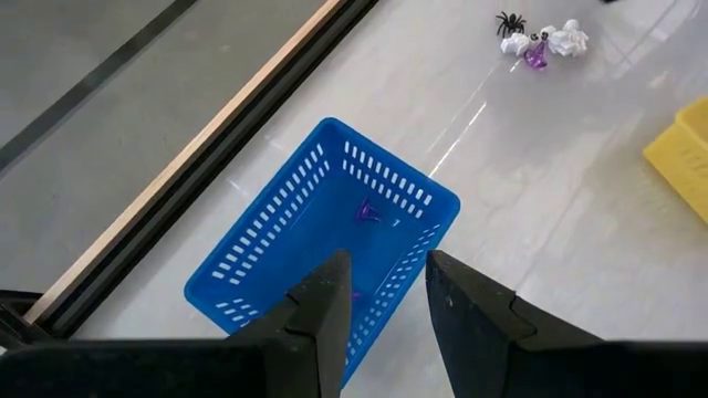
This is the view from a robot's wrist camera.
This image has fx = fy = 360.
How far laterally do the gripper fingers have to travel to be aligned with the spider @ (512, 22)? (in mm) 139 millimeters to the right
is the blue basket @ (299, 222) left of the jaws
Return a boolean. true
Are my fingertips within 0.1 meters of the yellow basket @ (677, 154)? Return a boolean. false
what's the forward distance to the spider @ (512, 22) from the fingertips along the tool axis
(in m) 0.286 meters
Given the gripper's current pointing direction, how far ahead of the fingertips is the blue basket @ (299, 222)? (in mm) 167 millimeters
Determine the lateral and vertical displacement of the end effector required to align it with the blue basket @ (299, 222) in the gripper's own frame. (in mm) 57 millimeters to the left and 57 millimeters down
